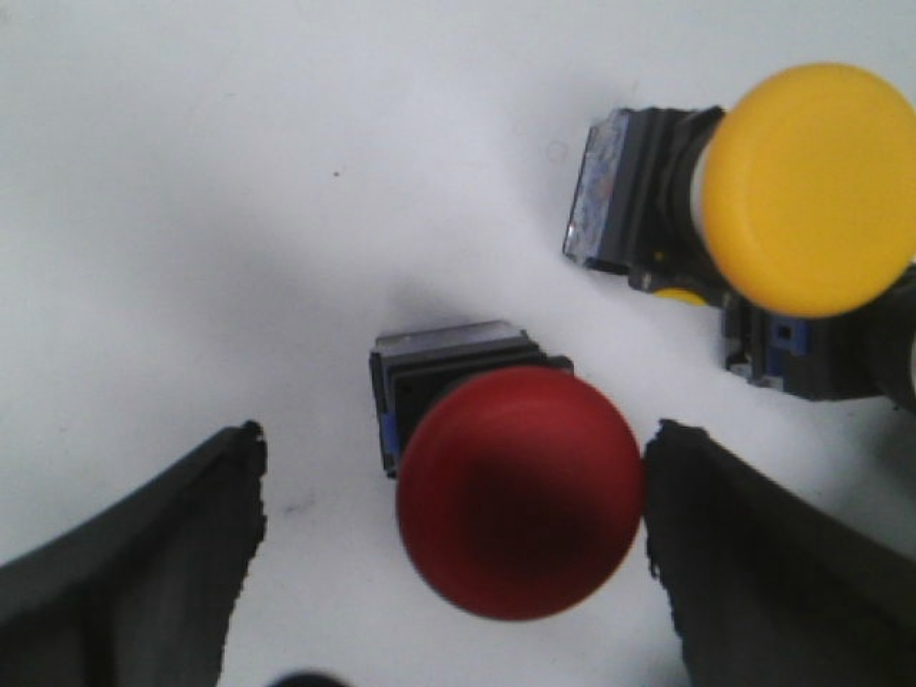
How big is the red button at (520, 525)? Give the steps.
Actual size ≈ 3.9 cm
Edges: (520, 367), (520, 619)
Size in pixels = 619 - 367 = 252 px
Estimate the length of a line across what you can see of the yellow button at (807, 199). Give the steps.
Actual size ≈ 3.9 cm
Edges: (807, 65), (807, 317)
Size in pixels = 317 - 65 = 252 px
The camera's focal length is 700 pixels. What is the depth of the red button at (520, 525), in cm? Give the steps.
Depth = focal length × actual size / size in pixels = 700 × 3.9 / 252 = 10.8 cm
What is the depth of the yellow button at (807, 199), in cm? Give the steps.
Depth = focal length × actual size / size in pixels = 700 × 3.9 / 252 = 10.8 cm
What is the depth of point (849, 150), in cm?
10.9
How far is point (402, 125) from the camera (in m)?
0.171
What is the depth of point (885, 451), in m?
0.206
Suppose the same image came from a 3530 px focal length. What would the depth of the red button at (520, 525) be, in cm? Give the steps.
Depth = focal length × actual size / size in pixels = 3530 × 3.9 / 252 = 54.6 cm
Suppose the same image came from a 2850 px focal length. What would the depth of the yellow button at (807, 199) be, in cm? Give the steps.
Depth = focal length × actual size / size in pixels = 2850 × 3.9 / 252 = 44.1 cm
